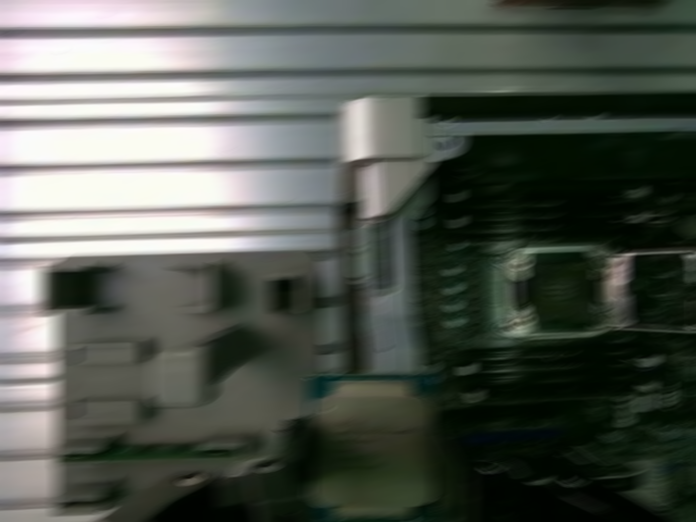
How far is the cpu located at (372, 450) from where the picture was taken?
0.149 metres
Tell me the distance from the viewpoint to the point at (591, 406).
0.351 metres
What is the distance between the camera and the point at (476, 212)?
0.351 metres
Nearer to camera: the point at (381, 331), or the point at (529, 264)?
the point at (381, 331)
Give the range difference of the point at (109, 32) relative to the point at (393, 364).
0.174 metres
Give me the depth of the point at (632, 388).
0.340 metres
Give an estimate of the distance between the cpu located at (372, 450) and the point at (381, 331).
0.069 metres
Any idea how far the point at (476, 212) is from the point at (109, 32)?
0.352 metres
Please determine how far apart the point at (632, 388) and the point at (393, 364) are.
0.256 metres
